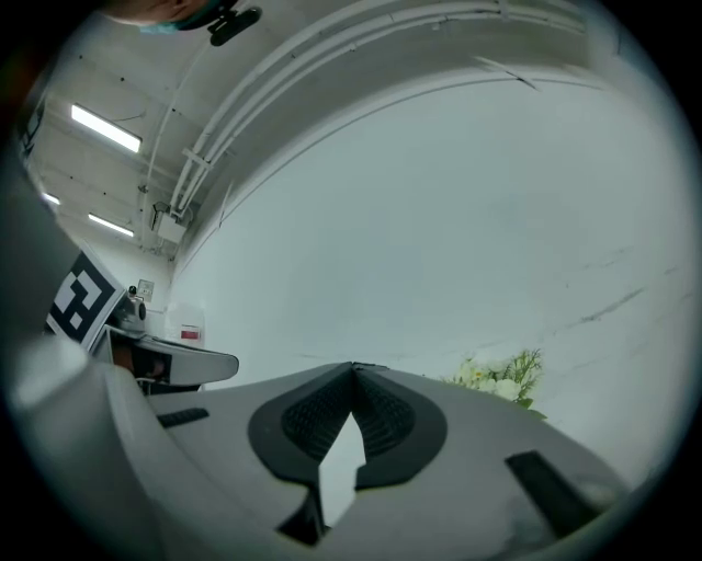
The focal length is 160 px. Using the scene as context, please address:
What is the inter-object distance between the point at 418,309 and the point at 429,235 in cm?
19.3

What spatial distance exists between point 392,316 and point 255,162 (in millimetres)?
2048

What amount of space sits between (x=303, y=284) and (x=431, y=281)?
411 mm

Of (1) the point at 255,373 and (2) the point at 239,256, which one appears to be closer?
(1) the point at 255,373

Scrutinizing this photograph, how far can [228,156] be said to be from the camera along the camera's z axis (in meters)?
1.686

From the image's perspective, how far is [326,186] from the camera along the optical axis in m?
0.655

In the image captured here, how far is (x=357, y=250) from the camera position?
49.4 cm

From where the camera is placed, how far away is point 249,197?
1.114 m

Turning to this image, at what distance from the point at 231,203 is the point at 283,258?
1331 millimetres

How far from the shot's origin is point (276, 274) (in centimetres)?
65.7

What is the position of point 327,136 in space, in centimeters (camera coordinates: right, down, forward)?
(-14.9, -86.1, 80.5)

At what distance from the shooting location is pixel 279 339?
0.562 meters

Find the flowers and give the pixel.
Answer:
[499,376]

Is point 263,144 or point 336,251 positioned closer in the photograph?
point 336,251

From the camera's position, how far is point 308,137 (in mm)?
931

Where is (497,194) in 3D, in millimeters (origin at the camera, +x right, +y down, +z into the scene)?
(385, -227, 327)

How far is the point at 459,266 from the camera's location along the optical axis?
1.134 feet

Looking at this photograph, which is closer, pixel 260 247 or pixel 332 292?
pixel 332 292
